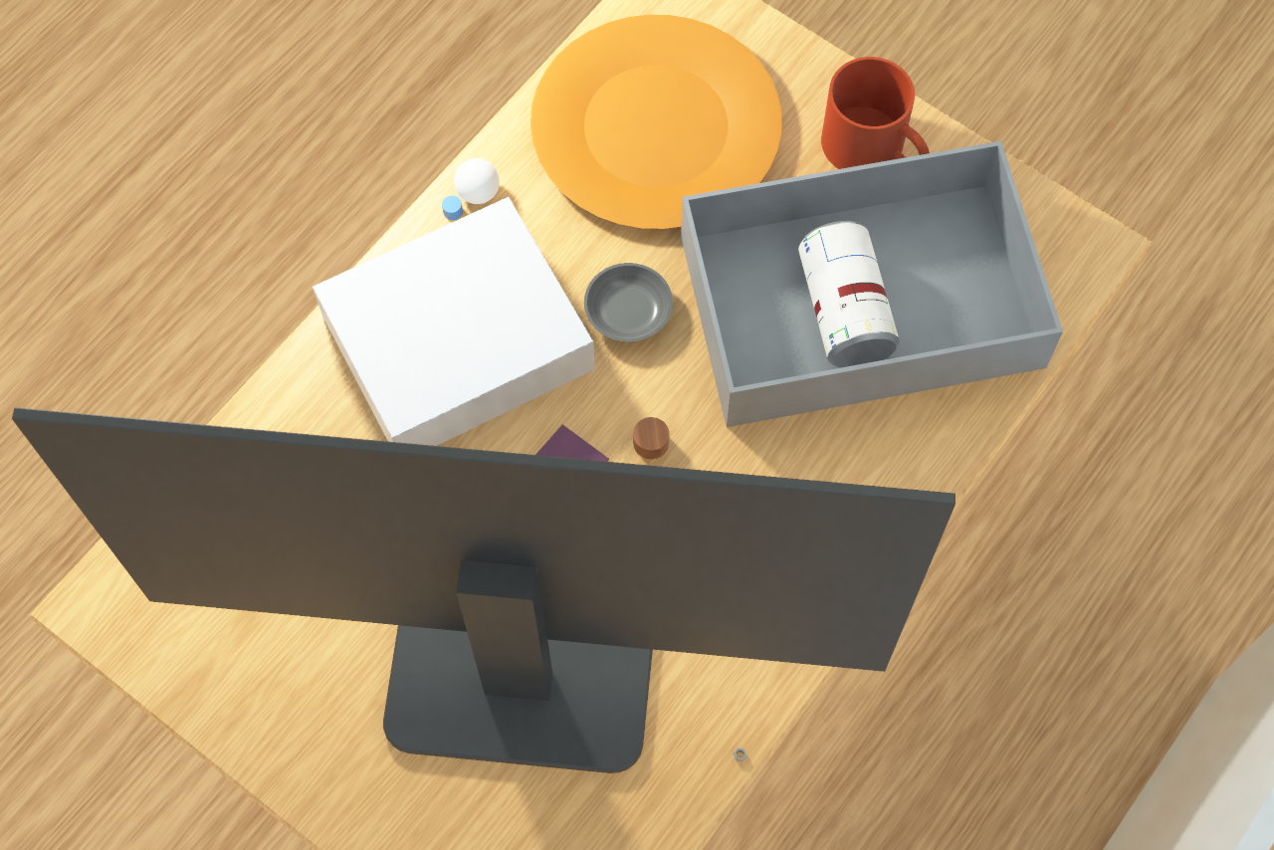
the depth at the bowl at pixel [628, 302], in m? Answer in JSON.
Answer: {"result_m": 1.76}
Please report the distance between the lens and the can at pixel [848, 294]. [m] Answer in JSON.
Answer: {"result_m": 1.69}
How far is the box at pixel [456, 327] from where the picture was taken, in m? Answer in JSON.
Answer: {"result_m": 1.68}
What's the z-distance of the point at [304, 308] from the camera, in m? Answer in JSON.
Answer: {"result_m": 2.69}
Work out how far the point at [1256, 117] is from the camera's viewpoint. [m] Answer in JSON.
Answer: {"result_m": 2.82}
